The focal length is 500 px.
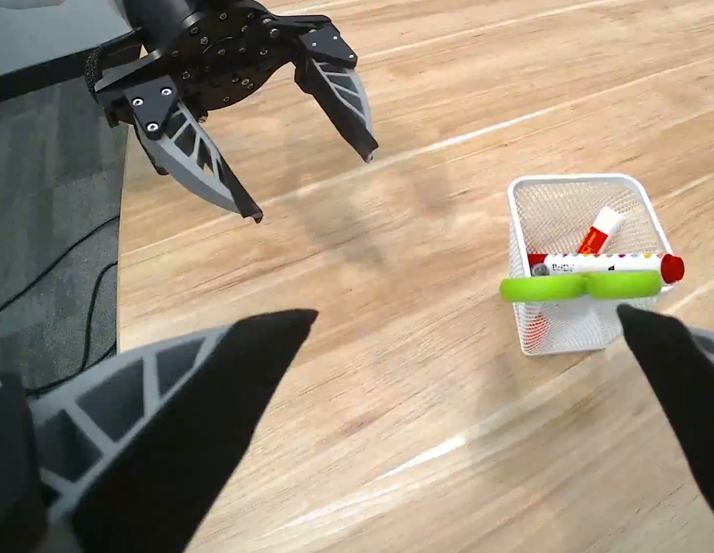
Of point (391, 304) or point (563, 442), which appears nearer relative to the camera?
point (563, 442)

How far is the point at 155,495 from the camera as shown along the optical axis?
0.260 ft

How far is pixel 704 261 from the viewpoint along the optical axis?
1.286 feet

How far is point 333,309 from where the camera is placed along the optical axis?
40.9 cm

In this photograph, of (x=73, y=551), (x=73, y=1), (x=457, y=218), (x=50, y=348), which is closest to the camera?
(x=73, y=551)

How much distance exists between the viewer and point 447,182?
47.6 cm

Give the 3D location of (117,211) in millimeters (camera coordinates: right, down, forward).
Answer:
(-710, -180, 1527)

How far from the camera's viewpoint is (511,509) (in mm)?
314

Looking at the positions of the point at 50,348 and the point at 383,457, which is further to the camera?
the point at 50,348

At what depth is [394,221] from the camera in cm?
45.3

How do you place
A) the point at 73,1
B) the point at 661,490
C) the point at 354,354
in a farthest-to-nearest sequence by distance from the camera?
the point at 73,1, the point at 354,354, the point at 661,490

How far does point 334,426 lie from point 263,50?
250mm

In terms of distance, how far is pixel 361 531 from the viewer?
1.049 feet

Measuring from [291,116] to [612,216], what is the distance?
369mm

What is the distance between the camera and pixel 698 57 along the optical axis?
0.569m

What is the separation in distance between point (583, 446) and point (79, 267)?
1.426m

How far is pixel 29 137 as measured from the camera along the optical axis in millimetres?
1772

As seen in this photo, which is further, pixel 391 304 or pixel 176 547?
pixel 391 304

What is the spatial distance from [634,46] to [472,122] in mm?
307

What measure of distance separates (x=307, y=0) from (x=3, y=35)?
1.699 metres

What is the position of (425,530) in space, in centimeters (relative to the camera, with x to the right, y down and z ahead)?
(3.8, 15.7, 31.5)

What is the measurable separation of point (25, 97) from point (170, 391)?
2.360 m

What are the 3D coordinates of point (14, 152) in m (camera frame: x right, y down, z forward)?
(-1.213, -0.398, 1.732)
